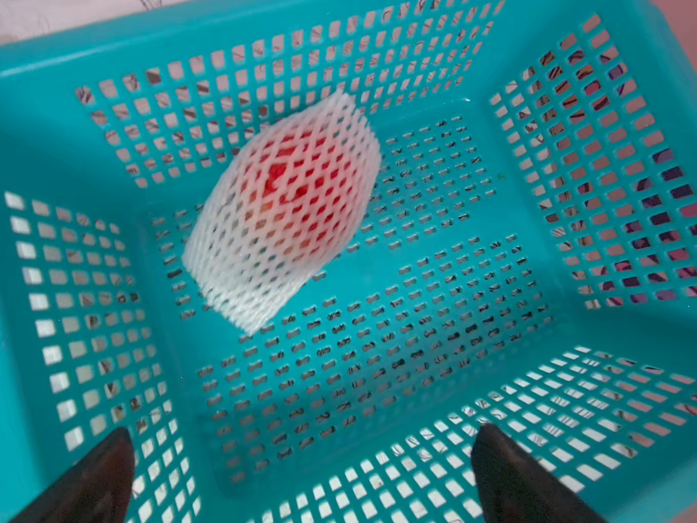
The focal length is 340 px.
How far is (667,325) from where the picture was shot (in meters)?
0.24

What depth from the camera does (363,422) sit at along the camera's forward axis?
0.769ft

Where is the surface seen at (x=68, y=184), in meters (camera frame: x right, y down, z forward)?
(-0.145, -0.037, 0.160)

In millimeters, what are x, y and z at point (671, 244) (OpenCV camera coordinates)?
(185, -10, 229)

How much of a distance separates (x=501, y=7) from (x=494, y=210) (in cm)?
12.7

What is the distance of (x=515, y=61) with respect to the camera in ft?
0.86

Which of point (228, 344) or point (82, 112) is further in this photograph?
point (228, 344)

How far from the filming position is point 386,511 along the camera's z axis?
0.18m

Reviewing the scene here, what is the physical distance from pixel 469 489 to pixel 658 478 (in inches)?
2.88

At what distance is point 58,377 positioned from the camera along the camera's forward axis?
124 mm

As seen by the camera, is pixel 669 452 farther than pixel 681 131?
No

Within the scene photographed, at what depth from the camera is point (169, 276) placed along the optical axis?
21.8 centimetres

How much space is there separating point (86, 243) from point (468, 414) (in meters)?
0.24

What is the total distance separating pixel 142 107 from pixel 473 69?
231mm

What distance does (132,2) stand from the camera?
0.788 feet

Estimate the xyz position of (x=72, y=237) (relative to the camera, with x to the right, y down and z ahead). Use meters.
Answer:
(-0.137, -0.011, 0.154)

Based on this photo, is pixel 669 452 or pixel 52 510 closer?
pixel 52 510

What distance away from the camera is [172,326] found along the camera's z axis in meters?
0.21

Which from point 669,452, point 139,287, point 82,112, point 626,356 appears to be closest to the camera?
point 82,112

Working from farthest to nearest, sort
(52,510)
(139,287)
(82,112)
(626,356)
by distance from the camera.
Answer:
(626,356)
(139,287)
(82,112)
(52,510)

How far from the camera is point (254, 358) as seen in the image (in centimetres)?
22.2

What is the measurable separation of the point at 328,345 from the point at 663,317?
0.680 ft

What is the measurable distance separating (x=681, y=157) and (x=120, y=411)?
12.47 inches
